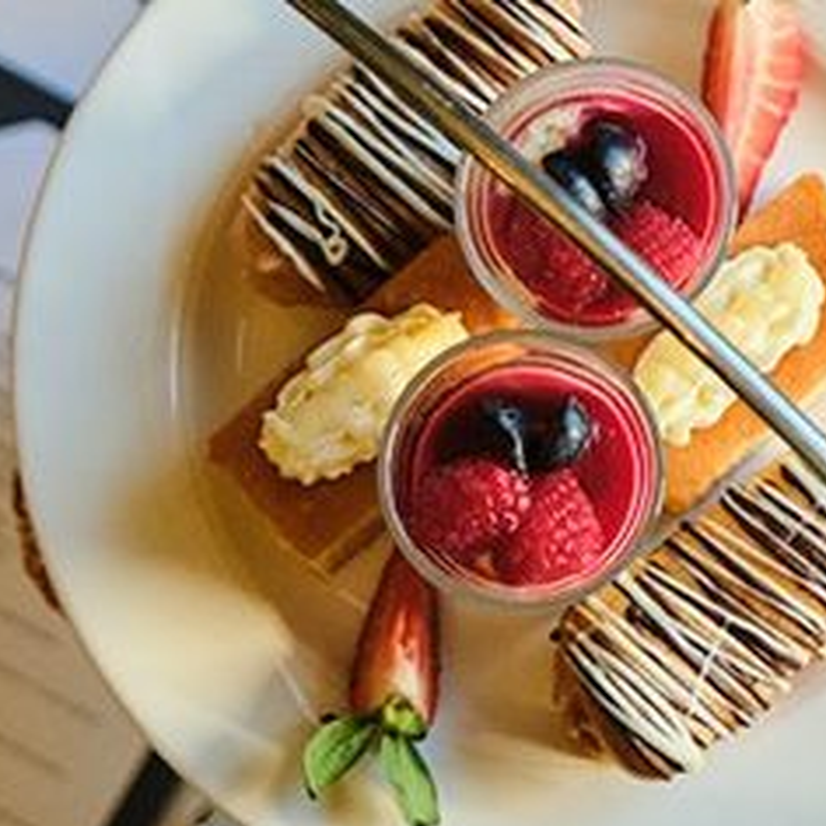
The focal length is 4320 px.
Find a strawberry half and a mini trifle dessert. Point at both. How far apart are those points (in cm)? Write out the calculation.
Strawberry half: at (390, 698), depth ≈ 93.0 cm
Mini trifle dessert: at (610, 180), depth ≈ 92.4 cm
Gap in the image plane ≈ 12.1 cm
Depth gap = 93.0 - 92.4 = 0.6 cm
Distance = √(gap in the image plane² + depth gap²) = √(12.1² + 0.6²) = 12.1 cm
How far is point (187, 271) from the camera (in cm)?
95.9
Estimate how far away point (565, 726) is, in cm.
95.3
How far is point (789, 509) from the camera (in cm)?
93.7
